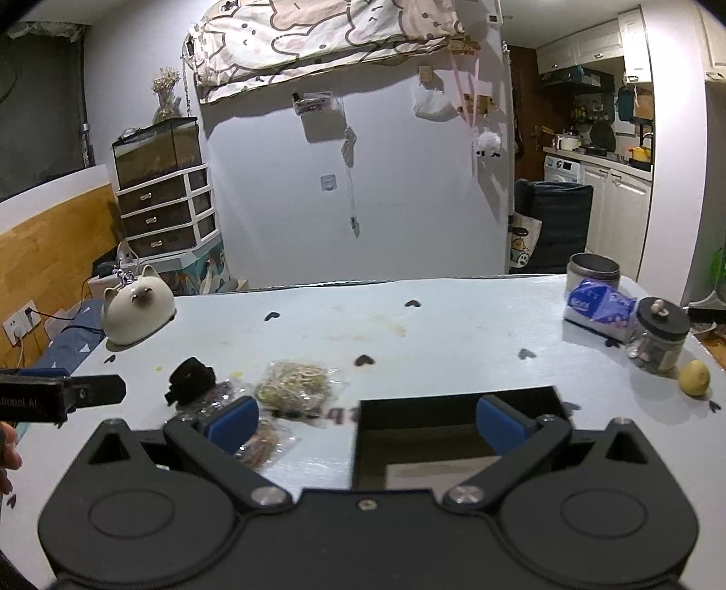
farther of pixel (x=338, y=470) and the heart-dotted tabletop @ (x=454, y=327):
The heart-dotted tabletop @ (x=454, y=327)
distance the heart-dotted tabletop @ (x=454, y=327) to pixel (x=327, y=33):
103.8 cm
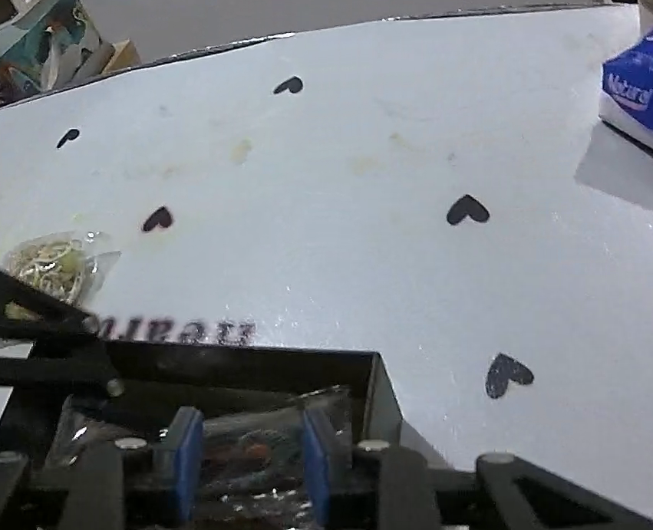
farther of the box @ (x=373, y=384) and pixel (x=553, y=166):
Pixel (x=553, y=166)
distance the box @ (x=373, y=384) to pixel (x=553, y=166):
22.5 cm
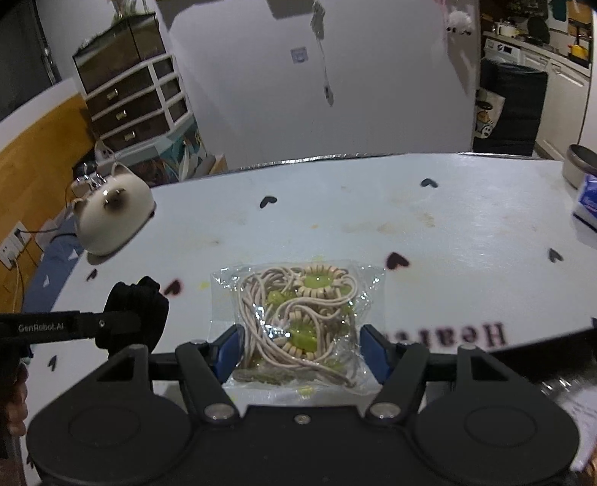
farther of pixel (x=384, y=131) and pixel (x=490, y=323):
Pixel (x=384, y=131)
distance pixel (x=165, y=175) to pixel (x=215, y=180):
47.3 cm
